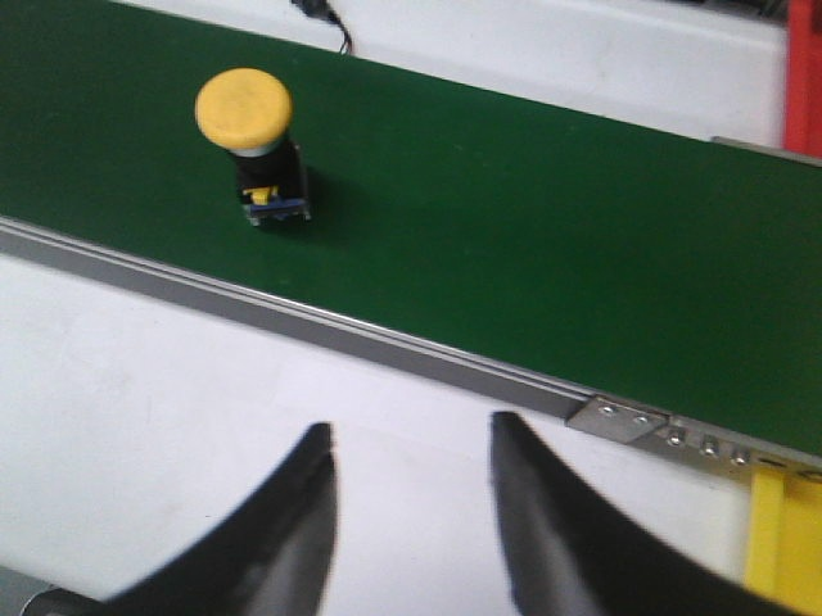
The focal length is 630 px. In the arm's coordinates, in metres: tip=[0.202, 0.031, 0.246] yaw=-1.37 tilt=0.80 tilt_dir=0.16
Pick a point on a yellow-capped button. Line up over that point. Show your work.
Yellow-capped button: pixel (244, 105)
Going straight down, the gripper lands at: (408, 547)
Gap right in the image ≈ -0.061 m
Gap up in the image ≈ 0.146 m
Image right, in the arm's axes = (cos(yaw), sin(yaw)) = (cos(-1.37), sin(-1.37)) = (0.199, -0.980)
Image up, in the arm's axes = (-sin(yaw), cos(yaw)) = (0.980, 0.199)
Move = gap right × image right + gap up × image up = -0.061 × (0.199, -0.980) + 0.146 × (0.980, 0.199) = (0.131, 0.089) m
Target = tip + move = (0.202, 0.031) + (0.131, 0.089) = (0.333, 0.120) m
Length of the move = √(0.131² + 0.089²) = 0.158 m
Lined up before moving (within 0.02 m)? 0.158 ≥ 0.02, so no
